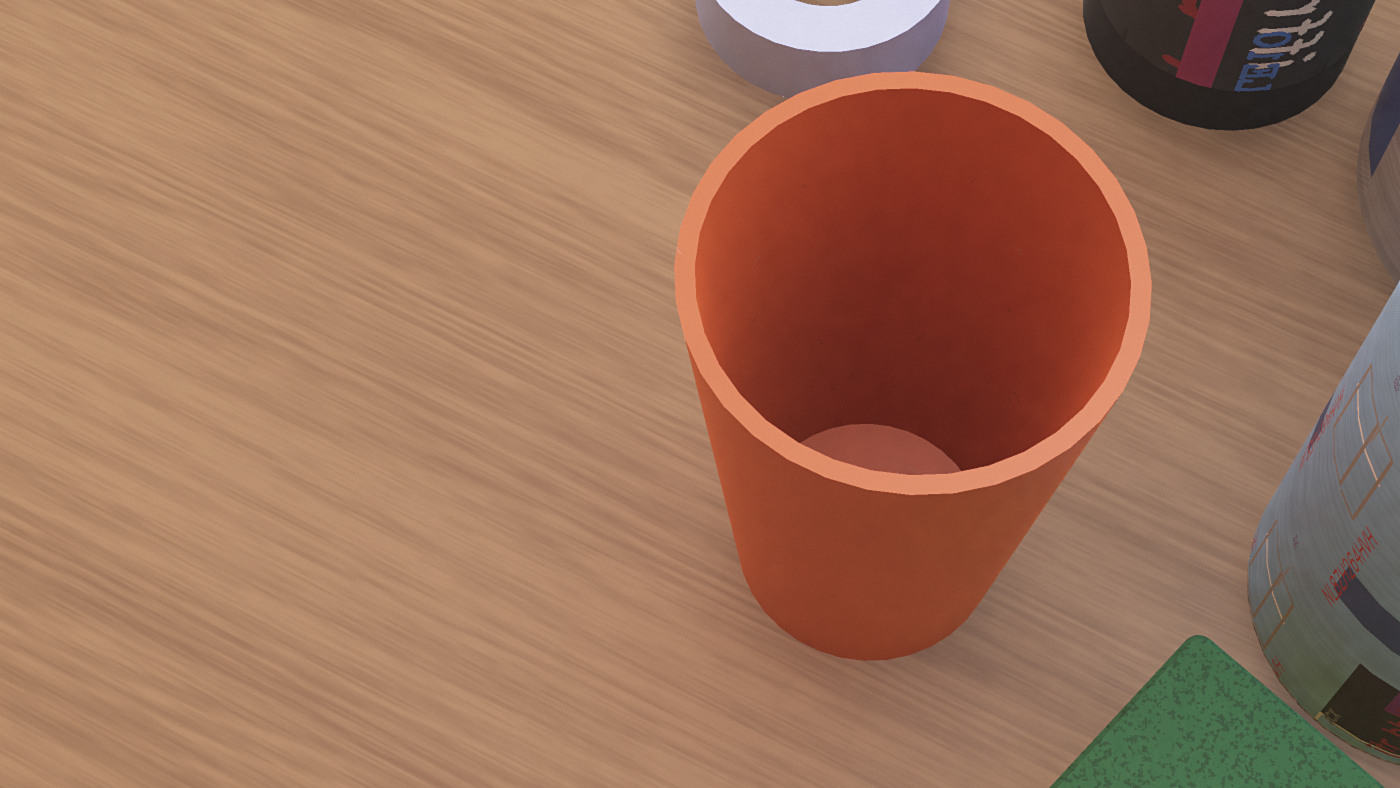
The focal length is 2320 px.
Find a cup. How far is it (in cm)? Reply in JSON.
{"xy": [902, 344], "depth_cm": 41.7}
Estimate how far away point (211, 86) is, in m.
0.48
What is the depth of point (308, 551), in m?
0.44
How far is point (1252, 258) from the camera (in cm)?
46.2
